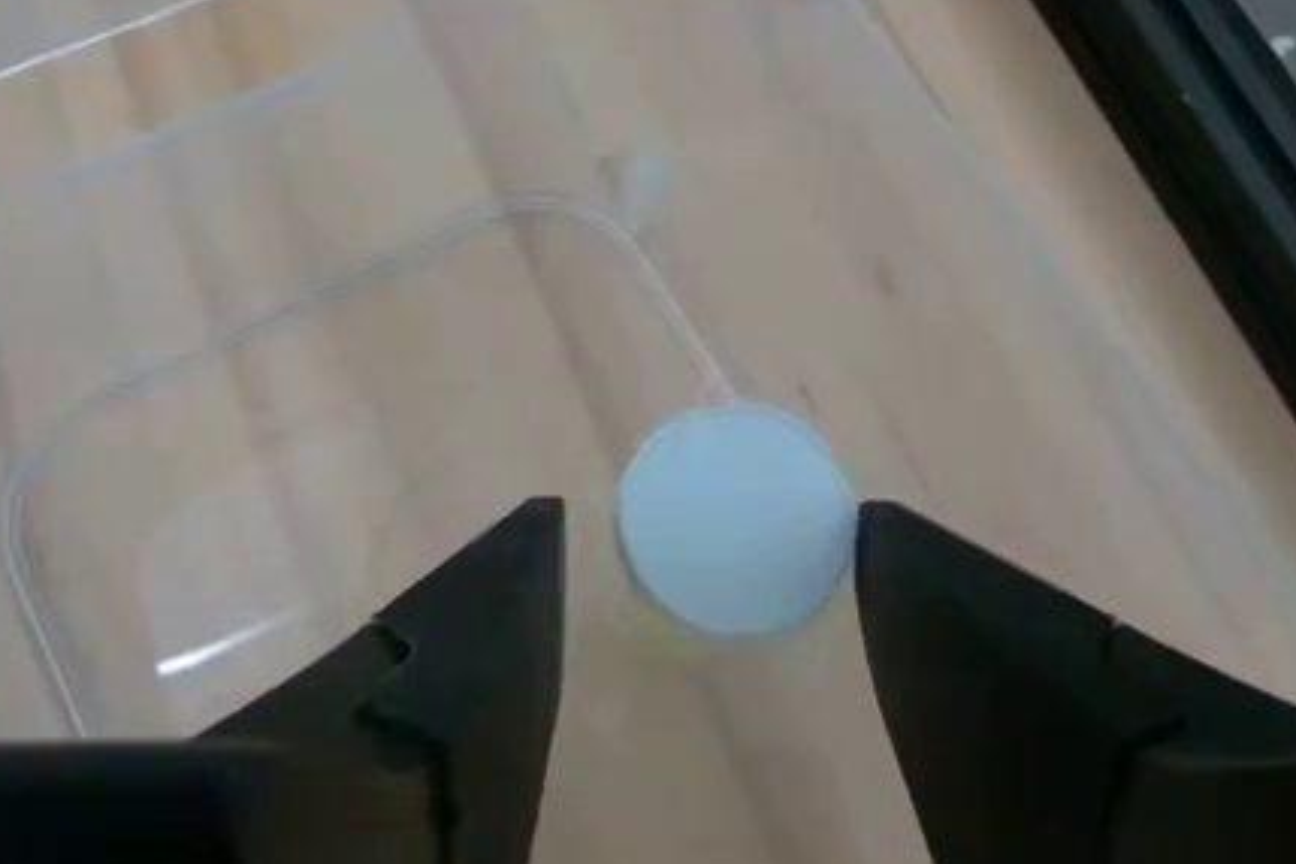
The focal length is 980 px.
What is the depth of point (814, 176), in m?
0.201
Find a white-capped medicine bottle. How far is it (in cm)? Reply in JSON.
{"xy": [729, 524], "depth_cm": 10.6}
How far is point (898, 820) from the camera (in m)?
0.163
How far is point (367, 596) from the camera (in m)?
0.165
